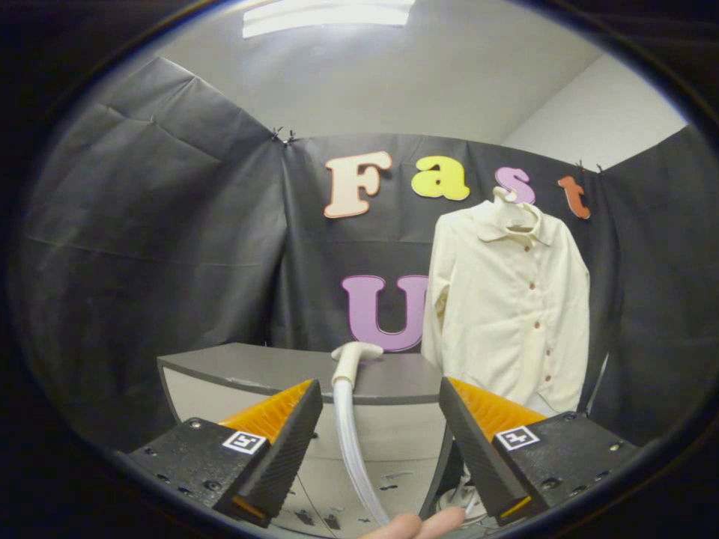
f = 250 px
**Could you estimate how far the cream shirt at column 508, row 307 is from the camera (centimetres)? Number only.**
43.9

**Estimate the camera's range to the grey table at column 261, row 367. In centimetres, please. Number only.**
39.4

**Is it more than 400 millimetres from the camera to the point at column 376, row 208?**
yep

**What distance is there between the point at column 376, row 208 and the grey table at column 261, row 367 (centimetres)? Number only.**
70.2

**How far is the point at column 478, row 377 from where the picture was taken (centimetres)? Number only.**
39.2

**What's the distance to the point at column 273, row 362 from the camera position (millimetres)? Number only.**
439

